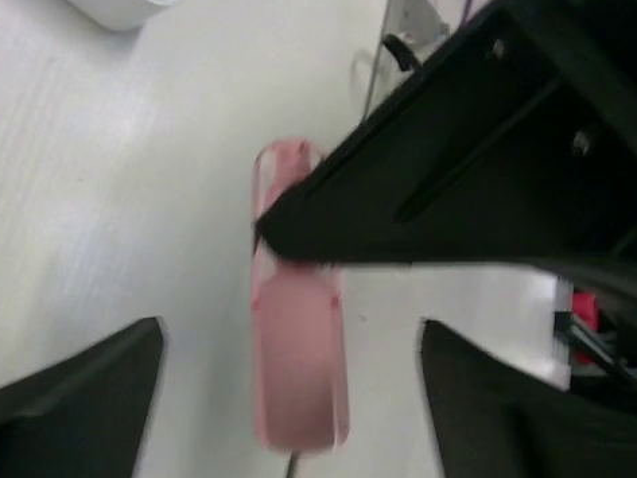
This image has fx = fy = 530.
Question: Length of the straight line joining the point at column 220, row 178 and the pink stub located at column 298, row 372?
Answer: 22.3 centimeters

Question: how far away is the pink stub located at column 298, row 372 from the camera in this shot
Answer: 12.6 centimeters

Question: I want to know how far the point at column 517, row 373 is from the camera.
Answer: 9.9 centimeters

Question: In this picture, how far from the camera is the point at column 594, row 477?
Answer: 5.6 centimeters

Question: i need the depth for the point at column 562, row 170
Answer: 13.0 centimeters

